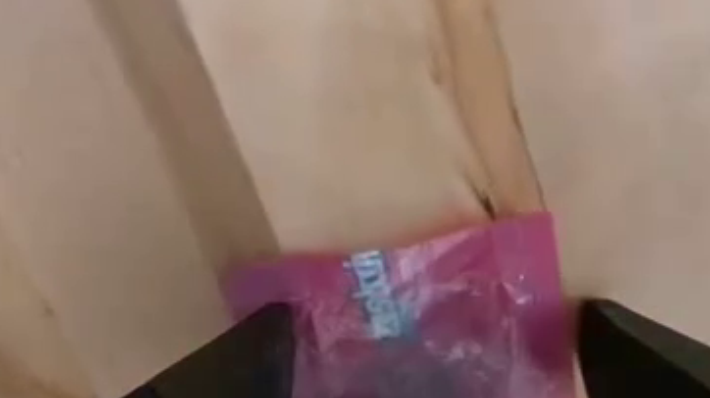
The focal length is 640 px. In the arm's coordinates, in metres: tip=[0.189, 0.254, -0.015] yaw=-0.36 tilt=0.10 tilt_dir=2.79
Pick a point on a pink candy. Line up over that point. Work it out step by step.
Pink candy: pixel (422, 355)
Going straight down, the gripper lands at: (448, 327)
Offset right in the image ≈ -0.003 m
Offset up in the image ≈ -0.002 m
Image right, in the arm's axes = (cos(yaw), sin(yaw)) = (cos(-0.36), sin(-0.36)) = (0.936, -0.352)
Image up, in the arm's axes = (-sin(yaw), cos(yaw)) = (0.352, 0.936)
Move = offset right · image right + offset up · image up = -0.003 · (0.936, -0.352) + (-0.002) · (0.352, 0.936) = (-0.004, -0.001) m
Goal = tip + move = (0.189, 0.254) + (-0.004, -0.001) = (0.185, 0.253) m
Distance to move = √((-0.004)² + (-0.001)²) = 0.004 m
Already lined up (within 0.02 m)? 0.004 < 0.02, so yes
